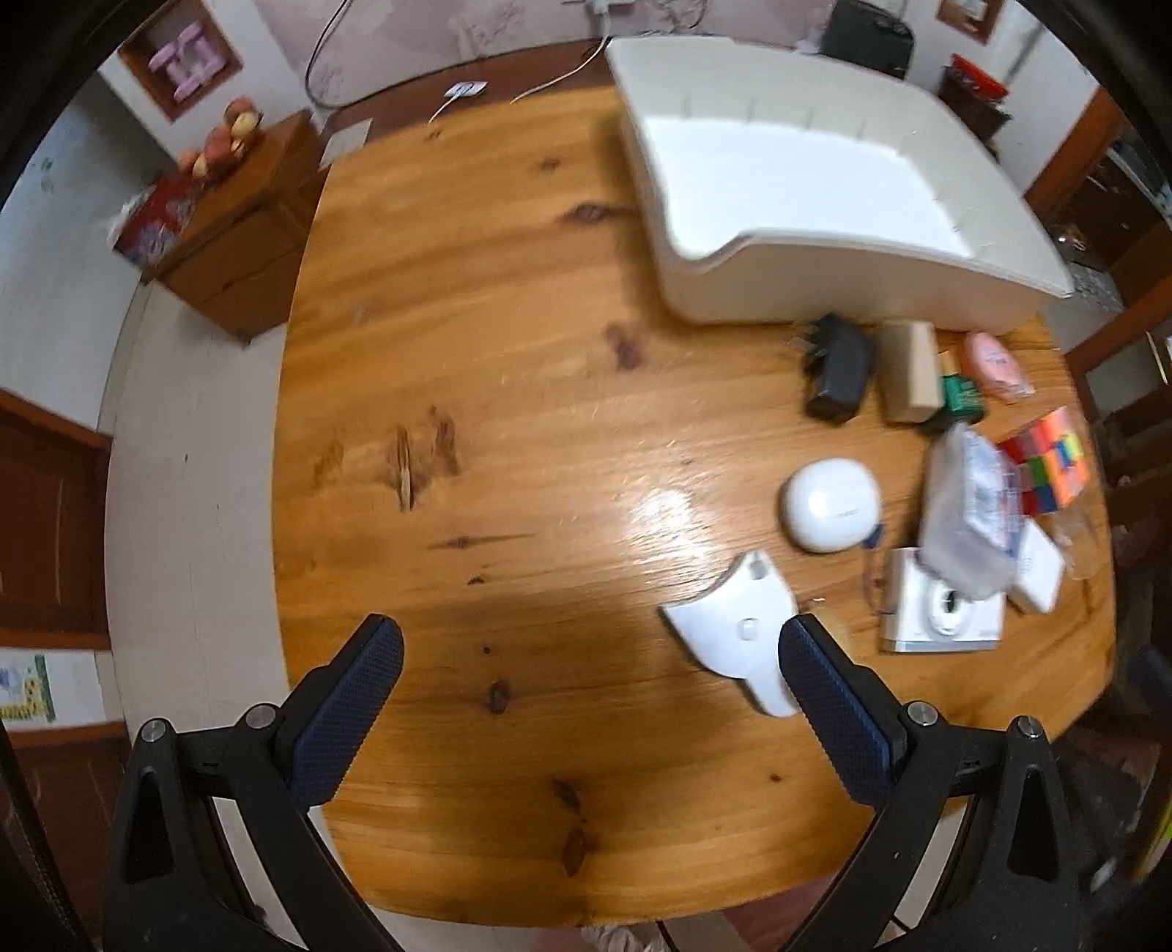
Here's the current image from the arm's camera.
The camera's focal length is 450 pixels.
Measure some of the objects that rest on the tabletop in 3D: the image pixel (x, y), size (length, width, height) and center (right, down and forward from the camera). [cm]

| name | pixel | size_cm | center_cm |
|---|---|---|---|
| beige rectangular block | [911, 389] | [5.5, 2.8, 4.4] | [18.0, -6.0, 20.3] |
| black power adapter | [839, 360] | [5.6, 3.7, 2.5] | [13.6, -5.8, 21.5] |

